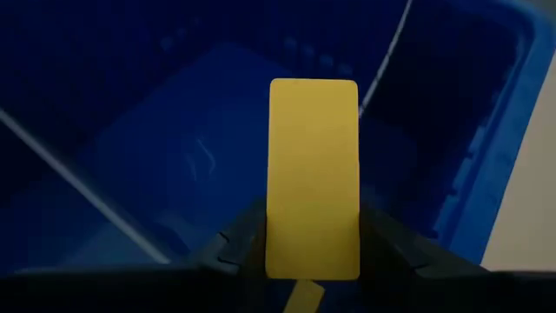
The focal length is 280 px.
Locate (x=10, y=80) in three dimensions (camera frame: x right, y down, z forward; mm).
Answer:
(-276, -80, 288)

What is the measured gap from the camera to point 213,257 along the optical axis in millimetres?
61

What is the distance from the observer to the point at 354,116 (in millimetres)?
96

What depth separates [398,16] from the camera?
31.7cm

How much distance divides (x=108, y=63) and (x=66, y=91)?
60 millimetres

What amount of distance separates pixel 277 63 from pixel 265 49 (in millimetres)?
31

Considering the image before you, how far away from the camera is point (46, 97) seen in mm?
323

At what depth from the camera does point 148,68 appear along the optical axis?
410mm

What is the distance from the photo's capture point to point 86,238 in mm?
336

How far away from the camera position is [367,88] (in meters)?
0.409

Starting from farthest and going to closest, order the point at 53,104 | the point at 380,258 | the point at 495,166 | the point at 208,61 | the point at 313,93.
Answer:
the point at 208,61, the point at 53,104, the point at 495,166, the point at 313,93, the point at 380,258

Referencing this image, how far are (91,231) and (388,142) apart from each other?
1.363 ft

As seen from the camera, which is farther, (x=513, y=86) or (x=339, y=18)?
(x=339, y=18)

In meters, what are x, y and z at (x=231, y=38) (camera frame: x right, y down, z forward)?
(-0.086, -0.214, 0.505)

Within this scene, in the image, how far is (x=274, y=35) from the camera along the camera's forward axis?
45.0cm

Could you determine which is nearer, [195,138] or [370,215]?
[370,215]

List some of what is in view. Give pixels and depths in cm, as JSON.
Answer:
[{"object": "yellow block", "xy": [314, 165], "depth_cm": 9.2}]

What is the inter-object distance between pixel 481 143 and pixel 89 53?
41.0 cm
